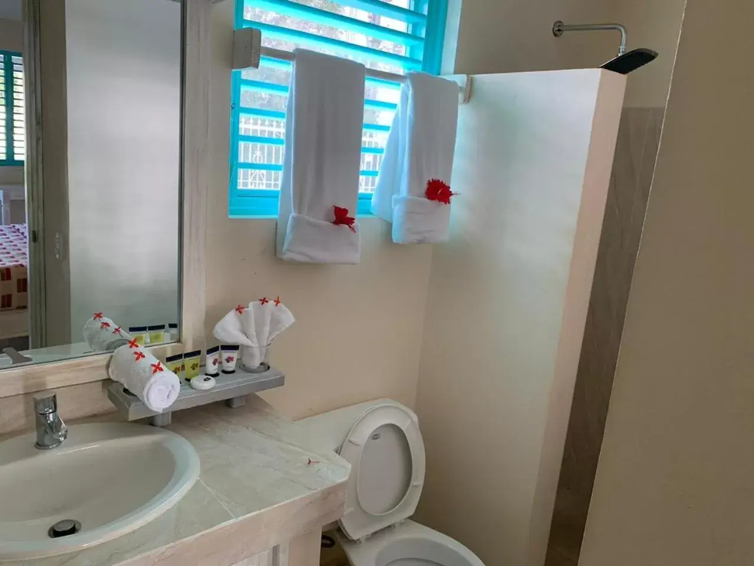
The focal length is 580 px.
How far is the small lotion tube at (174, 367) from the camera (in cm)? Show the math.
Endpoints: (181, 353), (181, 380)
Actual size ≈ 6.3 cm
Apparent size = 380 - 353 = 27 px
Depth = focal length * actual size / apparent size = 580 * 6.3 / 27 = 135.3 cm
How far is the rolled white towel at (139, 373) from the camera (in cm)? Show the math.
Endpoints: (113, 351), (175, 400)
Actual size ≈ 17.0 cm
Apparent size = sqrt((175 - 113)^2 + (400 - 351)^2) = 79 px
Depth = focal length * actual size / apparent size = 580 * 17.0 / 79 = 124.8 cm
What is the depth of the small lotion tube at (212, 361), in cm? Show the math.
Endpoints: (213, 346), (213, 377)
Actual size ≈ 7.5 cm
Apparent size = 377 - 346 = 31 px
Depth = focal length * actual size / apparent size = 580 * 7.5 / 31 = 140.3 cm
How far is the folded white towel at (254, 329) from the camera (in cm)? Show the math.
Endpoints: (291, 312), (241, 362)
Actual size ≈ 18.0 cm
Apparent size = sqrt((291 - 241)^2 + (362 - 312)^2) = 71 px
Depth = focal length * actual size / apparent size = 580 * 18.0 / 71 = 147.0 cm
